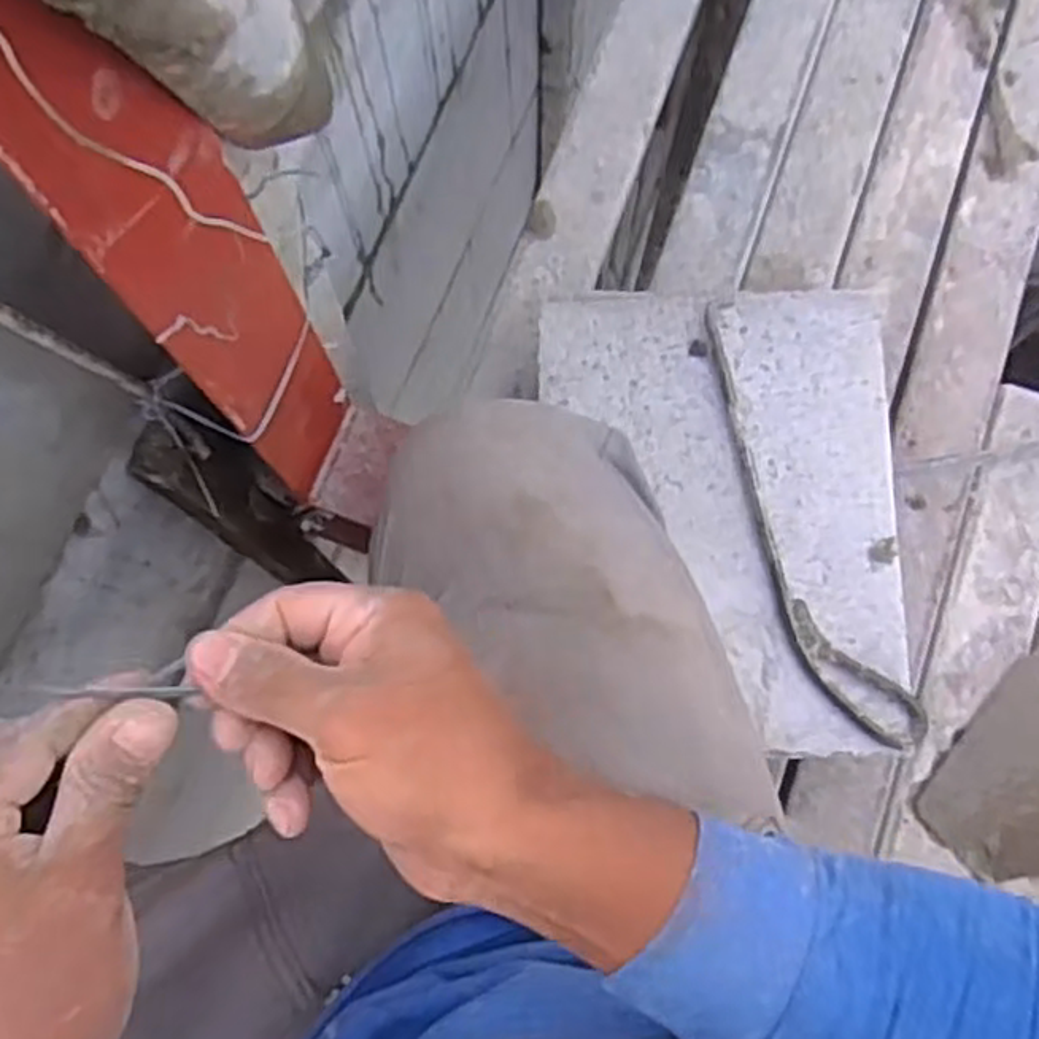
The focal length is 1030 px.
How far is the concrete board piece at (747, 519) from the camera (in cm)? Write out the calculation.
Opposite edges: (776, 294), (779, 756)
Real size ≈ 34.0 cm
Size in the image = √((779 - 776)² + (756 - 294)²) = 462 px
Depth = focal length × real size / size in the image = 1030 × 34.0 / 462 = 75.8 cm
